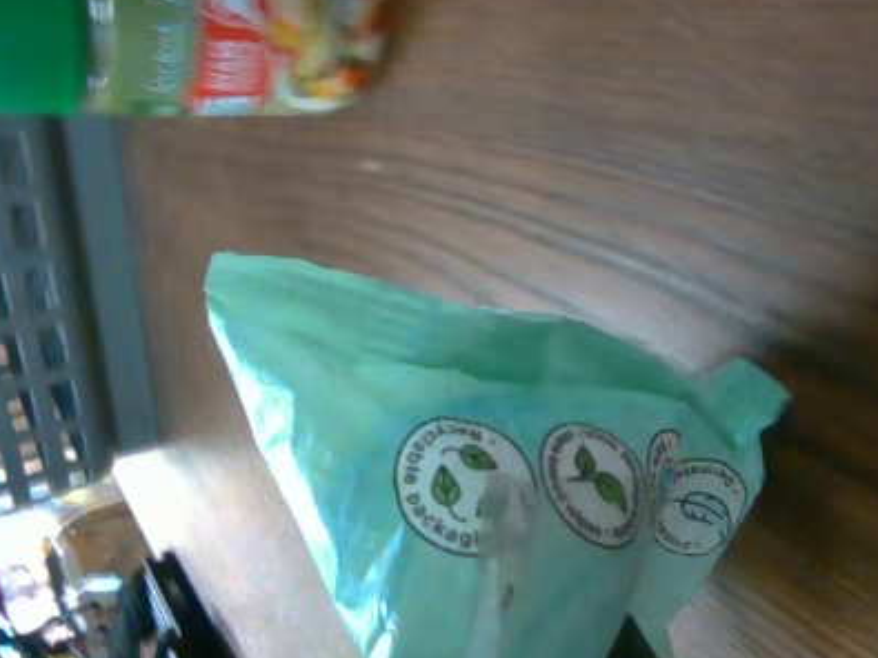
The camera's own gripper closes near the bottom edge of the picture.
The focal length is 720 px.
distance camera to the pale green plastic packet ... 0.075m
planar end effector move to the pale green plastic packet ... right by 0.001m / up by 0.032m
